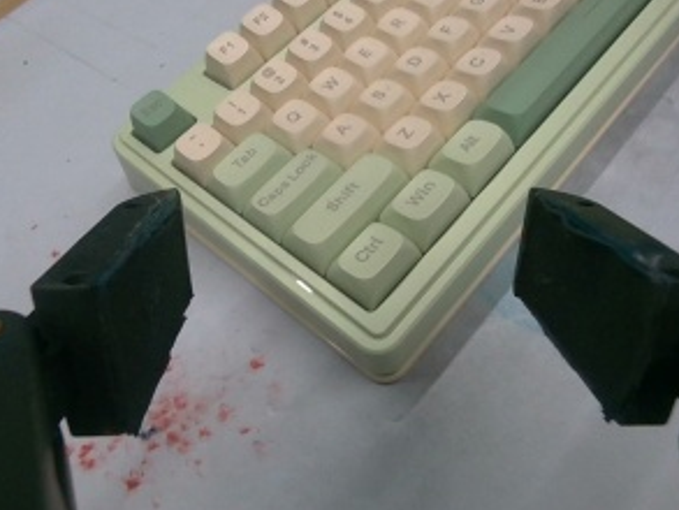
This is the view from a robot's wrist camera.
distance from camera to the spot at pixel column 501, row 379 = 14 cm
distant one of the spot at pixel column 527, row 450, the spot at pixel column 371, row 33 = the spot at pixel column 371, row 33
the spot at pixel column 385, row 17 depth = 19 cm
the spot at pixel column 501, row 379 distance from the spot at pixel column 429, row 212 = 5 cm
camera range to the spot at pixel column 212, row 214 = 17 cm
depth reading for the spot at pixel column 429, row 212 = 14 cm
